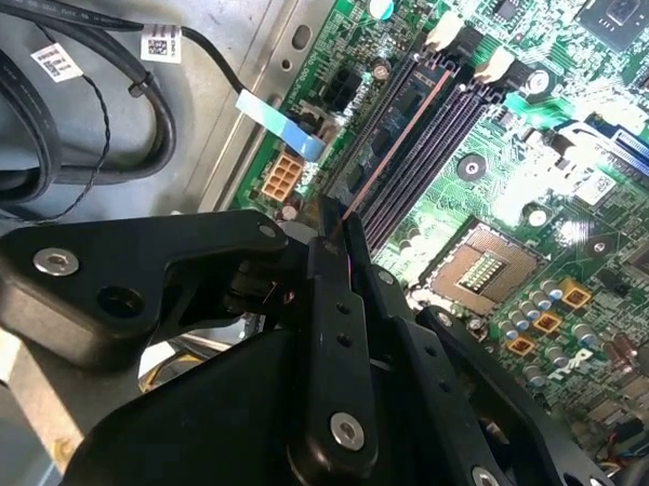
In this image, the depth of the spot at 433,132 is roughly 16.5 centimetres.
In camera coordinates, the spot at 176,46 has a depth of 14.7 centimetres.
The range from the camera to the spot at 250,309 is 11.3 centimetres.
